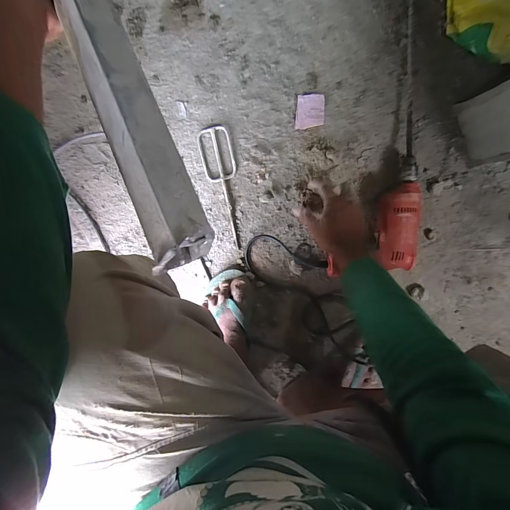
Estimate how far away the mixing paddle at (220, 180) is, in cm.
59.6
